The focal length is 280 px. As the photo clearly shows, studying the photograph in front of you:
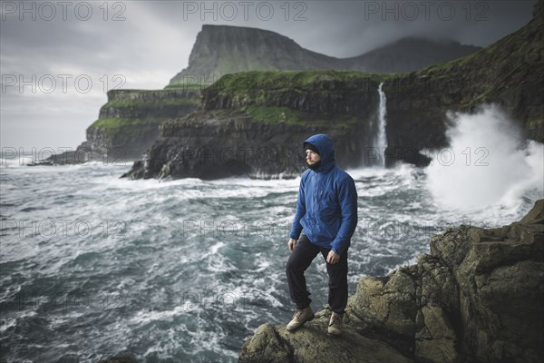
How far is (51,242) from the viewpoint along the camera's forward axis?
59.9 ft

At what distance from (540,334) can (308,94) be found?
47737 millimetres

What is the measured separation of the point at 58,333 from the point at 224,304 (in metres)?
5.75

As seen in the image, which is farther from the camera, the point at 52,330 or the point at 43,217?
the point at 43,217

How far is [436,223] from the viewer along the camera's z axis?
18016 mm

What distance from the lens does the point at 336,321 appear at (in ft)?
16.8

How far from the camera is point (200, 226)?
2119 centimetres

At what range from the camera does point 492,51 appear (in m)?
36.2

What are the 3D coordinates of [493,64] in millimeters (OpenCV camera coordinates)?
(27720, -14568, 35250)

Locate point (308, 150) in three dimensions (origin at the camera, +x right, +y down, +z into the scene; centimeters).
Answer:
(65, -56, 502)

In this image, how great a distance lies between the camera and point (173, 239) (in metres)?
18.6

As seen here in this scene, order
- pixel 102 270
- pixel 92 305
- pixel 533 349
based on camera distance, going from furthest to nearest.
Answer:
pixel 102 270, pixel 92 305, pixel 533 349

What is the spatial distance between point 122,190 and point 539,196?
43005mm

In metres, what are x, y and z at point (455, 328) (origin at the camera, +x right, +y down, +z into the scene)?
(3.26, 2.60, 5.00)

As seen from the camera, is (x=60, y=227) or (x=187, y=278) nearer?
(x=187, y=278)

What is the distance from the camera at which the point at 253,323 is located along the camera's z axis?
32.5 ft

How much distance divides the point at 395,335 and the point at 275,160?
38751 millimetres

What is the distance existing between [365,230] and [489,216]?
7.94 meters

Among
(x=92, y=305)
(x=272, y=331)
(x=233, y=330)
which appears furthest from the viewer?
(x=92, y=305)

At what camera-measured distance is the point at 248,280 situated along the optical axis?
12.9 meters

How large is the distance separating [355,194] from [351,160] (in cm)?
4181

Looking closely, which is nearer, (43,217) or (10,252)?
(10,252)

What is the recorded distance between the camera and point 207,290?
40.3ft
